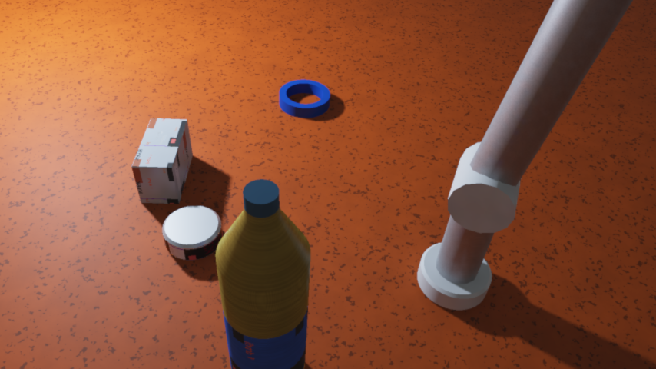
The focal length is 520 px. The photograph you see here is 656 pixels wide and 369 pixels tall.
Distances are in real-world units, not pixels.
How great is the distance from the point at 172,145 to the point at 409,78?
1.889ft

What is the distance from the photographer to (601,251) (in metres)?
0.821

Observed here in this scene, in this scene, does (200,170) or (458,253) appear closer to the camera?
(458,253)

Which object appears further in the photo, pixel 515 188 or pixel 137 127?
pixel 137 127

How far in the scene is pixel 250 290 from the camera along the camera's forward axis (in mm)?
452

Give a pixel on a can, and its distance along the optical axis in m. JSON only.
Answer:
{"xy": [192, 232], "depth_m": 0.756}

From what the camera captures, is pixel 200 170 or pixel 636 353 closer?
pixel 636 353

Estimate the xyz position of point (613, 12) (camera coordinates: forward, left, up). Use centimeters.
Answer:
(44.0, -24.0, 14.5)

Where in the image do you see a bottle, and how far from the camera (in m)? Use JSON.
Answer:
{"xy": [264, 288], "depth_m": 0.451}

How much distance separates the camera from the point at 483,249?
0.672 meters

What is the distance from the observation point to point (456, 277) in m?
0.708

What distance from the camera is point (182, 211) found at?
0.786 m

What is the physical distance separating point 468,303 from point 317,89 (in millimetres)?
560

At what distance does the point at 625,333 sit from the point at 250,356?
52.1 centimetres

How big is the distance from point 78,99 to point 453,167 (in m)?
0.746

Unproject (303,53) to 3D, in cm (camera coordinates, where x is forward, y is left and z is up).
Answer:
(122.6, 5.9, 30.8)

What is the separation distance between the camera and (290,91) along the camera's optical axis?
108.4 centimetres

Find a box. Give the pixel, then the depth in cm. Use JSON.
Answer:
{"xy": [163, 161], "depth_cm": 79.9}

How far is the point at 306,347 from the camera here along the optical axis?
0.670m

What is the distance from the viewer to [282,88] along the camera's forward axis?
1066mm
